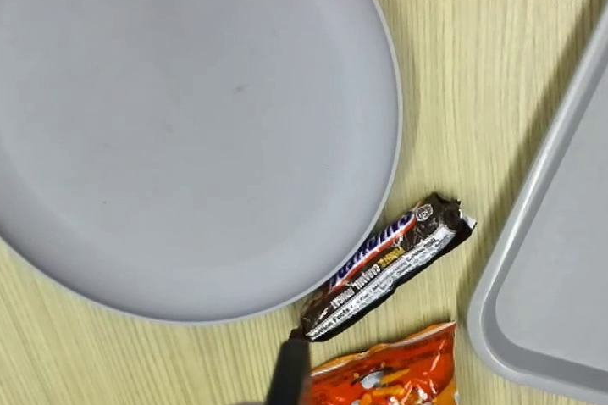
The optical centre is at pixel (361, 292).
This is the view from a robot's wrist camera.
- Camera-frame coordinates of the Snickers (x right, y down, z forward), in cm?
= (1.7, -1.4, 37.9)
